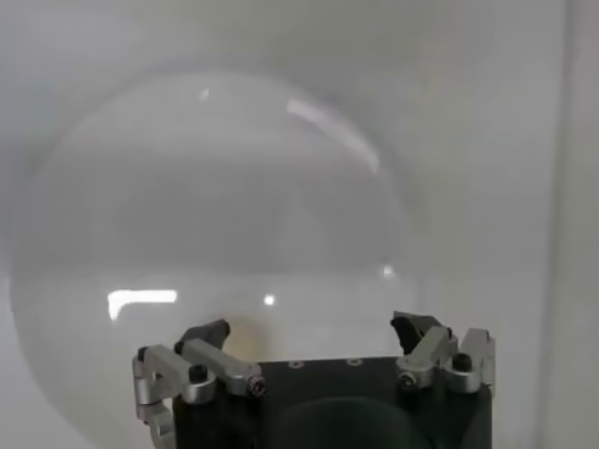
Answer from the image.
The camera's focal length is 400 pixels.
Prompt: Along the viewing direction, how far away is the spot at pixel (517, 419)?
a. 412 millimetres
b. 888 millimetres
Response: a. 412 millimetres

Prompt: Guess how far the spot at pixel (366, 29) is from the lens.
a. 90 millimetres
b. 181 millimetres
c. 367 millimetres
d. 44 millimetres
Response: c. 367 millimetres

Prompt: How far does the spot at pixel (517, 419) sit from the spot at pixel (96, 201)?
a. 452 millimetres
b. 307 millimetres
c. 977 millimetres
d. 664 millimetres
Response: a. 452 millimetres

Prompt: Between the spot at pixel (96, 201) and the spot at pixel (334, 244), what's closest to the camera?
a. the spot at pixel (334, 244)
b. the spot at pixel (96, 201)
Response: b. the spot at pixel (96, 201)

